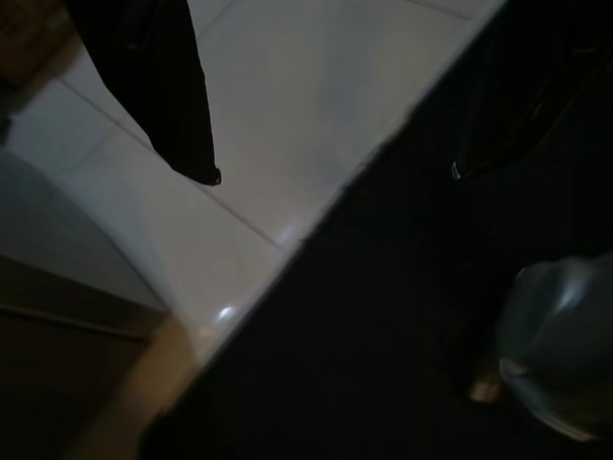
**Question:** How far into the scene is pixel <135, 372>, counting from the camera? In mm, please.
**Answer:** 720 mm

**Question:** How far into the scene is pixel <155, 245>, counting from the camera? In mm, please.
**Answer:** 795 mm

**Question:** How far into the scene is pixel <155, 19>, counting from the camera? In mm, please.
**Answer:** 66 mm

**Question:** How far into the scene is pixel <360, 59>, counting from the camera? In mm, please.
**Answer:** 849 mm

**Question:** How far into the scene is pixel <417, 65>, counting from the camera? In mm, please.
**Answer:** 811 mm

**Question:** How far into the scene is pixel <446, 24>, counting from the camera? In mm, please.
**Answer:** 835 mm

